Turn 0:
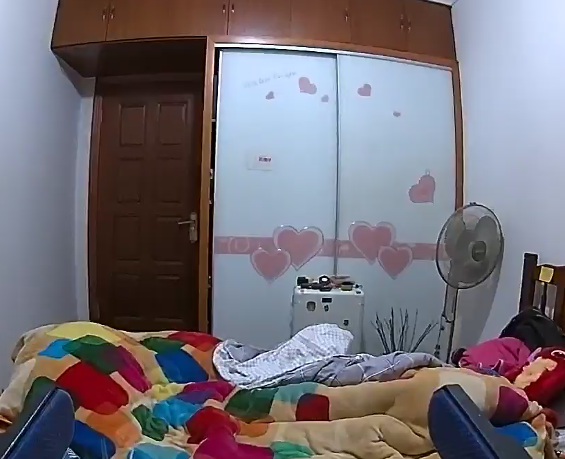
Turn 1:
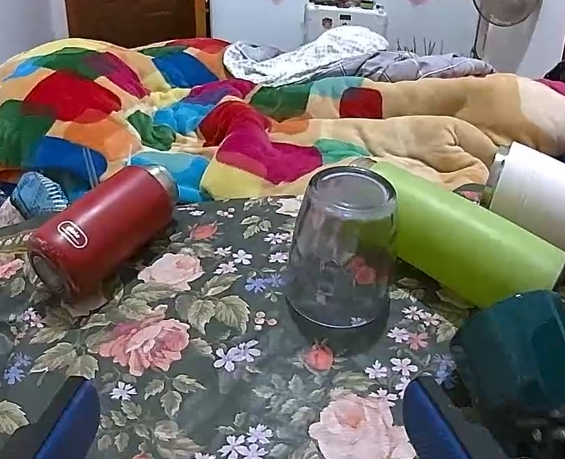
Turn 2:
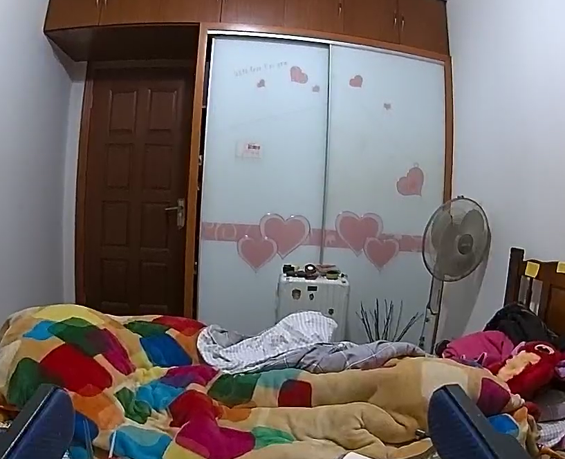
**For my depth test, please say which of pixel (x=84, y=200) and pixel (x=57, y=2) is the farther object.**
pixel (x=84, y=200)

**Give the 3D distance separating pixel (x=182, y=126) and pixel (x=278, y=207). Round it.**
approx. 3 ft

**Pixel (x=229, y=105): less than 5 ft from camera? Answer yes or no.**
no

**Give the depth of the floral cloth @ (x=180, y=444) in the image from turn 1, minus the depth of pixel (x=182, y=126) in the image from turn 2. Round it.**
-9 ft

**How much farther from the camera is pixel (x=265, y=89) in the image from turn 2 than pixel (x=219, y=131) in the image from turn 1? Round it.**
6 ft

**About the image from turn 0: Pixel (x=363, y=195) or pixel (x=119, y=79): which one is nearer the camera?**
pixel (x=363, y=195)

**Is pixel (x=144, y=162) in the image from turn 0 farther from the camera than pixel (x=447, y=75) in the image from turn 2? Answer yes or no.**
yes

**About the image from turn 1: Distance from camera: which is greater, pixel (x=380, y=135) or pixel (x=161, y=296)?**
pixel (x=380, y=135)

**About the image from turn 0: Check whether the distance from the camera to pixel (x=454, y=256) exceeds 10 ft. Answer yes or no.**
no

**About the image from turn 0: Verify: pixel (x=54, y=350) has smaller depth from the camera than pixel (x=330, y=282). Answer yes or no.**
yes

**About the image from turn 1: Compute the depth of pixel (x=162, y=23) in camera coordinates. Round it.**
approx. 8 ft

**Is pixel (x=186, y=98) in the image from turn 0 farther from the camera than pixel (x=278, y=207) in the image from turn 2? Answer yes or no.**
yes

